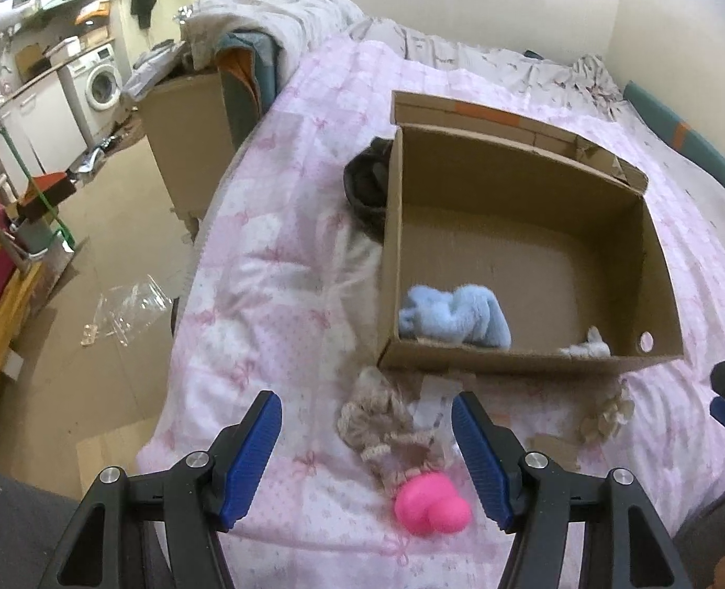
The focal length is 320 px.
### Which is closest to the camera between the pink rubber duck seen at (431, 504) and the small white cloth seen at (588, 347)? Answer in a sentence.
Checking the pink rubber duck seen at (431, 504) against the small white cloth seen at (588, 347), the one with less depth is the pink rubber duck.

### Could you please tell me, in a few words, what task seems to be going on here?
Putting small soft items into a box

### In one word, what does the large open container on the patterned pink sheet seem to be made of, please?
Cardboard

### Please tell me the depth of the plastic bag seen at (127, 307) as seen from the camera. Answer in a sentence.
The distance between the lens and the plastic bag seen at (127, 307) is 855 millimetres.

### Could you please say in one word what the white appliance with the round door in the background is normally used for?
Laundry

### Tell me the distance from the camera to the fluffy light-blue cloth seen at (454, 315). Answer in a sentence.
The distance between the lens and the fluffy light-blue cloth seen at (454, 315) is 183 millimetres.

